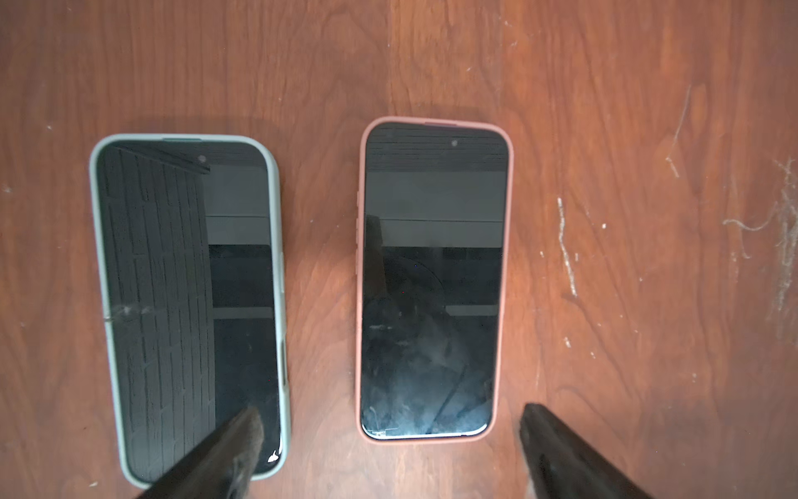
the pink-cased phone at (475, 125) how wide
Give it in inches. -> 3.1
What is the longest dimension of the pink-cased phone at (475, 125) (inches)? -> 6.3
